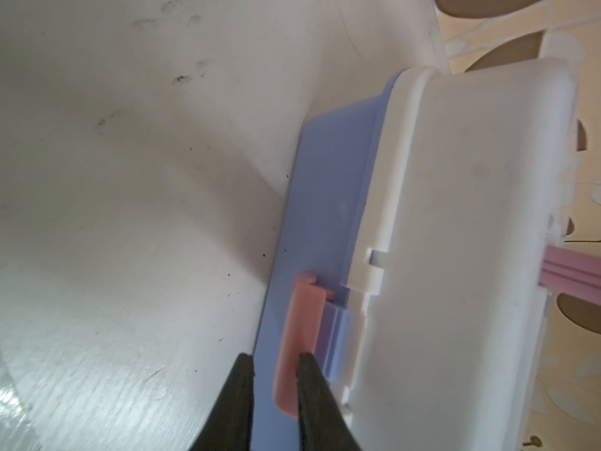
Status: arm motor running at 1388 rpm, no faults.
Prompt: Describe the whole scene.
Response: A blue and white plastic box with pink parts stands on a scuffed, pale grey surface. Dark gripper tips reach in from the bottom edge. On the right is a cream and brown patterned surface with leaf-like shapes.

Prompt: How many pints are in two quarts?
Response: Four pints

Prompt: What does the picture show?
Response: A plastic box with a blue base, a whitish lid and a pink latch sits on a pale surface, with dark gripper tips at the bottom edge.

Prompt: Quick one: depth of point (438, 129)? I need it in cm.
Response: 11.5

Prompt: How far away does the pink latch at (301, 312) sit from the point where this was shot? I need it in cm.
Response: 10.2

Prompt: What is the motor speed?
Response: 1388 rpm

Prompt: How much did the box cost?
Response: I can't tell its price from the photo.

